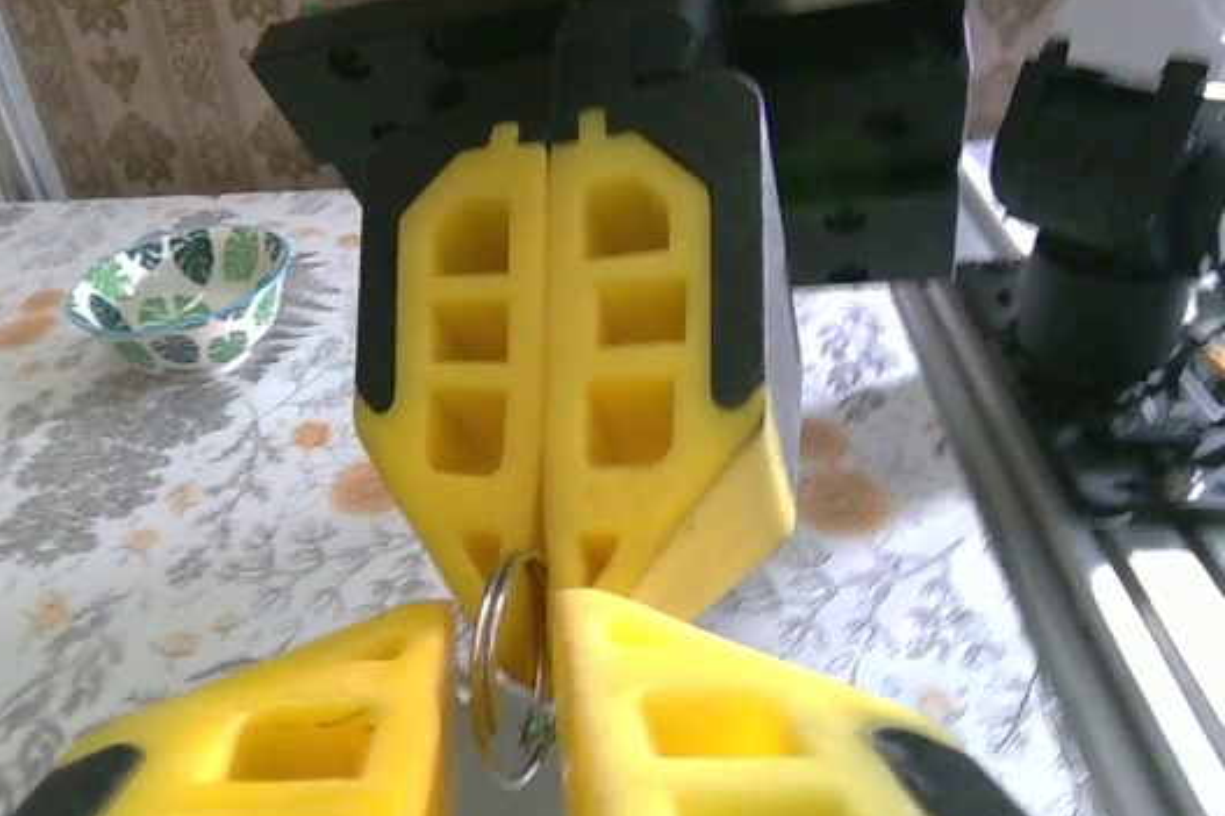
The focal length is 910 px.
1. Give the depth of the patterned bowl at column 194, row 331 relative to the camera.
46 cm
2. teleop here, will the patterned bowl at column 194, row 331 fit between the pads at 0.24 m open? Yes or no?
yes
